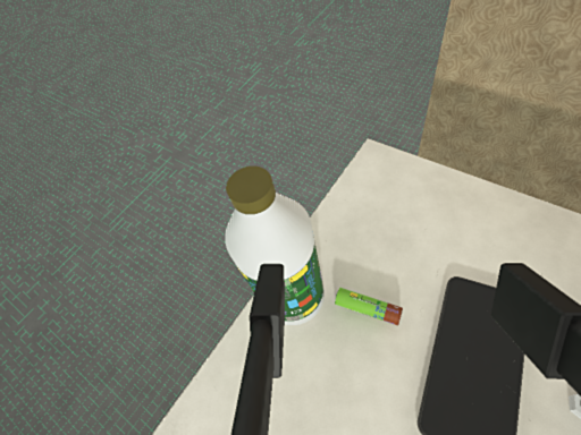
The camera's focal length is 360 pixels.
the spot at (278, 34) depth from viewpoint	192.5 cm
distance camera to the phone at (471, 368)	32.2 cm
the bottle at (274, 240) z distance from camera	24.9 cm
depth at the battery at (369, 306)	35.5 cm
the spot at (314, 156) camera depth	142.4 cm
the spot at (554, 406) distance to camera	30.5 cm
